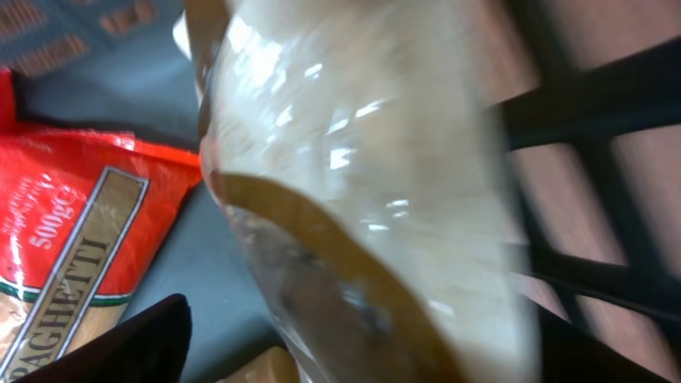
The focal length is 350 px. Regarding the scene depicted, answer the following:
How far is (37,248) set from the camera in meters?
0.12

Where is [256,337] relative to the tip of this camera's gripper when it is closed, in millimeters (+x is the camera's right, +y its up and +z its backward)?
(-43, -41, -83)

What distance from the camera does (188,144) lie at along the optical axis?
162 millimetres

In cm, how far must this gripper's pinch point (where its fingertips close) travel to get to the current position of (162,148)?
10.8

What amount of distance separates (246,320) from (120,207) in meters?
0.08

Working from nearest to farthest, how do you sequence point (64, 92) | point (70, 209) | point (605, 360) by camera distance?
point (605, 360), point (70, 209), point (64, 92)

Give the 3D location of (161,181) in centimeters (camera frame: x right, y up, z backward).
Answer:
(-7.9, 0.5, -14.9)

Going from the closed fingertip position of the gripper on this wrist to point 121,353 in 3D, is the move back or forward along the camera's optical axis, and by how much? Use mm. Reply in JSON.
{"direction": "back", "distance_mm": 28}

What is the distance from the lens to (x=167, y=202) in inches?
5.97

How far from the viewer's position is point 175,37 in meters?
0.15

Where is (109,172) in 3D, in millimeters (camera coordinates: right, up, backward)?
(-92, 8, -136)

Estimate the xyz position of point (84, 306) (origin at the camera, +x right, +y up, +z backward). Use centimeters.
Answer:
(-10.6, -4.7, -14.0)

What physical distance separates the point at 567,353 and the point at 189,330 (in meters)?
0.09

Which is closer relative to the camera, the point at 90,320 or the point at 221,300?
the point at 90,320

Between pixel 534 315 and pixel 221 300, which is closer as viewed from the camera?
pixel 534 315

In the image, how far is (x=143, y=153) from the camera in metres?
0.15

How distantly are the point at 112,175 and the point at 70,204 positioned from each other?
0.057ft

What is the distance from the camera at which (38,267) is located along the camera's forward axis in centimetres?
12.6

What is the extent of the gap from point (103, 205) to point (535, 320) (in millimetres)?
150

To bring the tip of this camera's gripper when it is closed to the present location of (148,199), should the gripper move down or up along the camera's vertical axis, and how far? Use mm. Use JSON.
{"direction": "up", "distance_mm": 31}

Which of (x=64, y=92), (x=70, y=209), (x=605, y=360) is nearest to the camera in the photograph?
(x=605, y=360)

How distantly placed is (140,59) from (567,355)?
186 mm

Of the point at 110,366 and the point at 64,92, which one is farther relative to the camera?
the point at 64,92

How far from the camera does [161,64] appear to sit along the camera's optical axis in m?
0.16

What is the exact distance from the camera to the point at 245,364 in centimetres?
17.8

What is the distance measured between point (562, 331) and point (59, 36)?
0.18 meters

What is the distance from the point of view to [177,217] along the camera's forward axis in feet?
0.56
